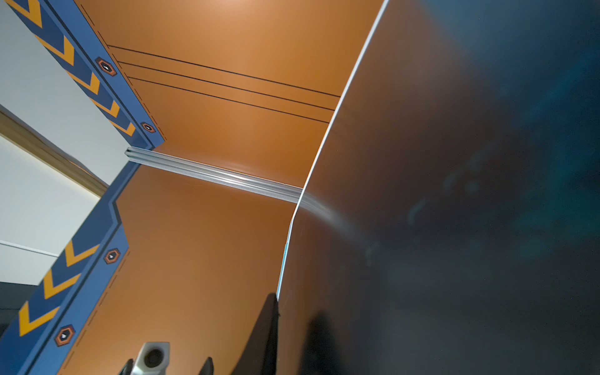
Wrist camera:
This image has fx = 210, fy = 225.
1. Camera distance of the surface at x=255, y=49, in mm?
About 401 millimetres
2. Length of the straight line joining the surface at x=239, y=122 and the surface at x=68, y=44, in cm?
About 41.0 centimetres
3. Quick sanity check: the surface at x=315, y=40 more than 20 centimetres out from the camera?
Yes
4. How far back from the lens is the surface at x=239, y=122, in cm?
About 57.0 centimetres
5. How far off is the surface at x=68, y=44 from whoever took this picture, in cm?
About 48.5 centimetres
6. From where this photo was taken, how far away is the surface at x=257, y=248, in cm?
About 70.3 centimetres
